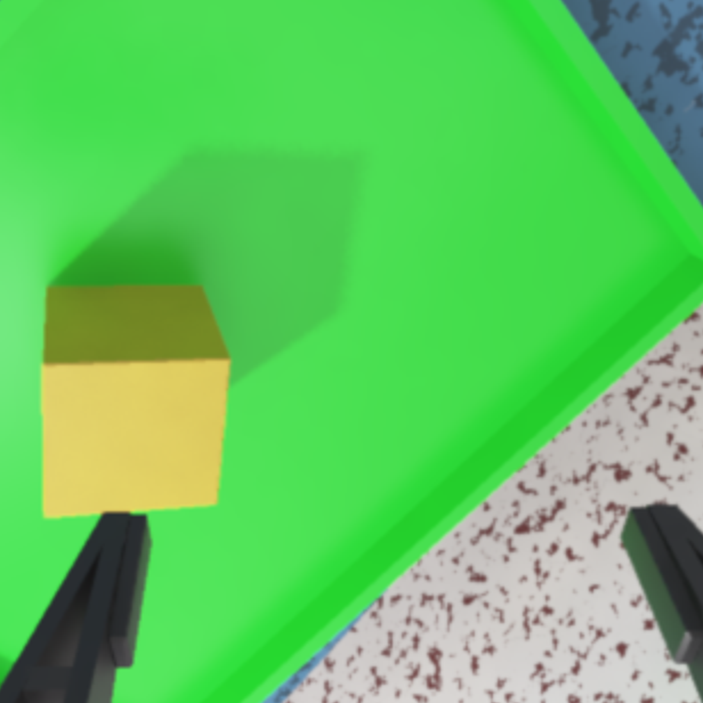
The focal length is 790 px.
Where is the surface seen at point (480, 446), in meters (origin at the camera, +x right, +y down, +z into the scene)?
(0.044, 0.032, 0.286)

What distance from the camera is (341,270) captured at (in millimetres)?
234

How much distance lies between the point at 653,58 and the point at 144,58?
150mm

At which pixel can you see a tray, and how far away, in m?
[238,149], 0.205 m

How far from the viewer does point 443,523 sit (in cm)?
27.9

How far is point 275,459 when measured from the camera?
0.852 ft

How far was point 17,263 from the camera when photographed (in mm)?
200

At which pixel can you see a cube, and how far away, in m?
(131,398), 0.182 m

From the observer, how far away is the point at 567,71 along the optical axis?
0.221 m

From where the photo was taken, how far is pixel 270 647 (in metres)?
0.296

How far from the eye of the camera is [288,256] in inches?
8.89

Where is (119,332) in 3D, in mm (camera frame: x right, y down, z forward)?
(-57, -5, 189)

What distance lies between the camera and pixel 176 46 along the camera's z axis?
0.187 m
